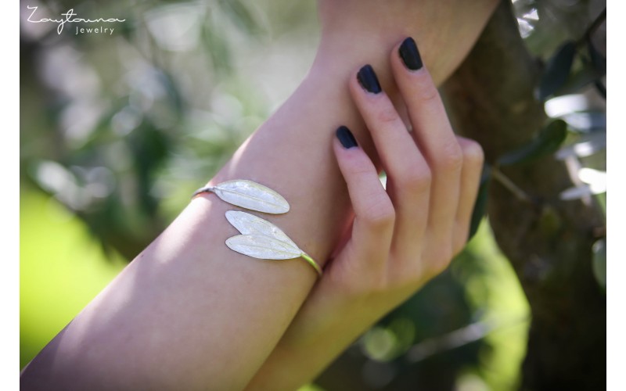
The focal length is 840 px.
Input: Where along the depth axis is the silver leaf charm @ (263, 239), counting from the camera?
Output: Approximately 36.5 cm.
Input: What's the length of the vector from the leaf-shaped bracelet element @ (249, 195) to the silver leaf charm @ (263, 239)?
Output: Roughly 2.0 cm.
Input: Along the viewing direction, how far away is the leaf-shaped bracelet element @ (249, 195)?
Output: The depth is 36.9 cm.
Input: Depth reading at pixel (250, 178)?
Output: The camera is 37.2 cm from pixel (250, 178).
